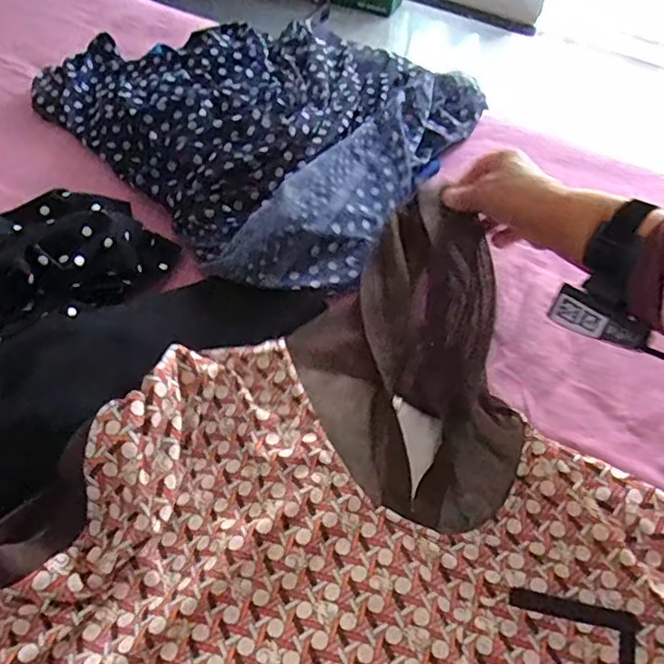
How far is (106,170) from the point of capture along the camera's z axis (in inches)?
25.14

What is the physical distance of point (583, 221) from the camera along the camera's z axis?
1.413 ft

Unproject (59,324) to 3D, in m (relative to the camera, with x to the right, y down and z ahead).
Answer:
(-0.219, -0.006, 0.481)

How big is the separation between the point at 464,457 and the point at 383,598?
0.127 metres

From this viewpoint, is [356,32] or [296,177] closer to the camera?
[296,177]

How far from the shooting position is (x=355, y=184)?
608 millimetres

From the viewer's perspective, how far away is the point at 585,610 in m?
0.381

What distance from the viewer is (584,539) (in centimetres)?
40.1

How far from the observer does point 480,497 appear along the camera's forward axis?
44.0 cm

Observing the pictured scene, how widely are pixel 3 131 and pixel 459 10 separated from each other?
5.354 feet

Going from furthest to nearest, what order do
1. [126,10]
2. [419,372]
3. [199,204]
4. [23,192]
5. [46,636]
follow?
1. [126,10]
2. [23,192]
3. [199,204]
4. [419,372]
5. [46,636]

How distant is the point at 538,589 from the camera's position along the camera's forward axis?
39.1cm

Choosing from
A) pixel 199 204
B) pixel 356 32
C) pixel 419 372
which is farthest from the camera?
pixel 356 32

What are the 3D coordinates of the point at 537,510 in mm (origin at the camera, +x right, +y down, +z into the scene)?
(145, 126, 424)

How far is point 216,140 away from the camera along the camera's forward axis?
597 millimetres

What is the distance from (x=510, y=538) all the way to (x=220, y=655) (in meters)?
0.207

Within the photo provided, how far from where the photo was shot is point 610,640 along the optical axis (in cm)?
37.0

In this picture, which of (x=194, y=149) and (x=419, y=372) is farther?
(x=194, y=149)

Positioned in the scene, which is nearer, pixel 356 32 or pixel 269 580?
pixel 269 580

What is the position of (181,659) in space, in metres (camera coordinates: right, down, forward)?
(-0.093, 0.202, 0.370)

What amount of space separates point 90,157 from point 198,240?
0.631 feet

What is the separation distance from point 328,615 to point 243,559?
65mm

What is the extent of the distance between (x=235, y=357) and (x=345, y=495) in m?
0.145
